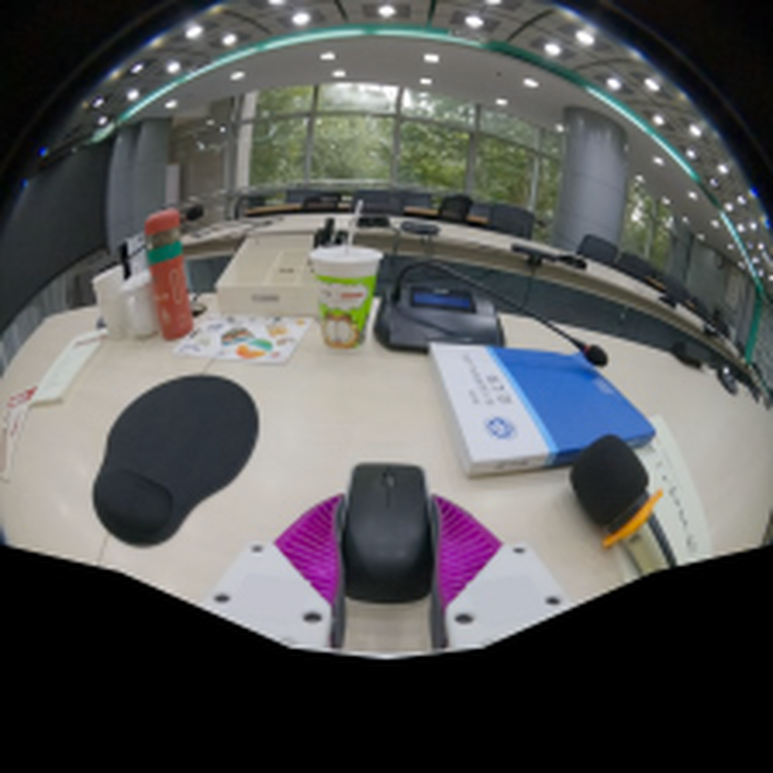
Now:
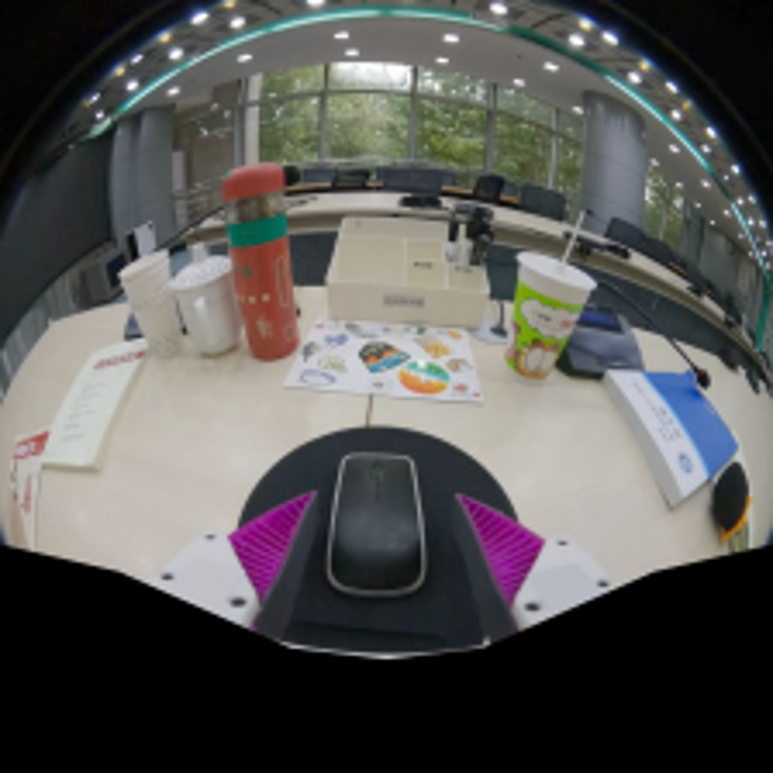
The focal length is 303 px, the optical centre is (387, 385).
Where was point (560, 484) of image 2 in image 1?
[312, 422]
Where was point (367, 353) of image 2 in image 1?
[227, 334]
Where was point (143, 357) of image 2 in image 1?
[104, 339]
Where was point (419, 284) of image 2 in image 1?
[279, 284]
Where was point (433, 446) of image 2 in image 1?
[222, 385]
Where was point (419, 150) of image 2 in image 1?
[400, 172]
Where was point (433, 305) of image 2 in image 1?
[285, 299]
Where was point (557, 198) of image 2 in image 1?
[525, 216]
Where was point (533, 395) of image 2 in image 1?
[335, 361]
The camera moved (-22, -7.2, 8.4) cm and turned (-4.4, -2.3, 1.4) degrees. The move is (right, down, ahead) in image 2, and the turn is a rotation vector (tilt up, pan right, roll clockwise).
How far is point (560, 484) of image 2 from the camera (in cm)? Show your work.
Same point in image 1: (312, 422)
Lens distortion: too large to triangulate
Estimated depth ≈ 22.8 cm
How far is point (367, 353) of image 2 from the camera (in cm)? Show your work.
Same point in image 1: (227, 334)
Lens distortion: too large to triangulate
Estimated depth ≈ 35.7 cm
